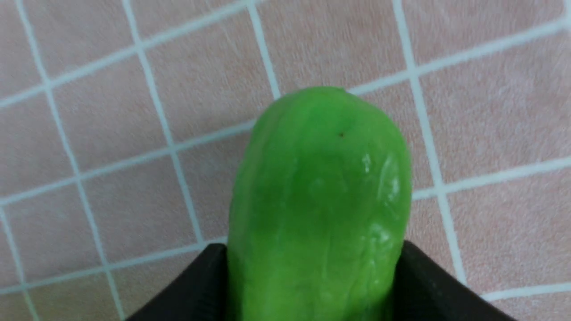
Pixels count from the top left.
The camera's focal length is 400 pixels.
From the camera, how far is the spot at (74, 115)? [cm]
Roughly 14.5cm from the viewpoint.
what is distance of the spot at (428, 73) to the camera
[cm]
Somewhere near 12.0cm.
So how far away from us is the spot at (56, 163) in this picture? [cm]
15.1cm or so.
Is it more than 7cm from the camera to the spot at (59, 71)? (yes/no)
Yes.
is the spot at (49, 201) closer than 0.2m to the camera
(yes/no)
Yes.
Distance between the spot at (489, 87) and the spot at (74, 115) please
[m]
0.137m
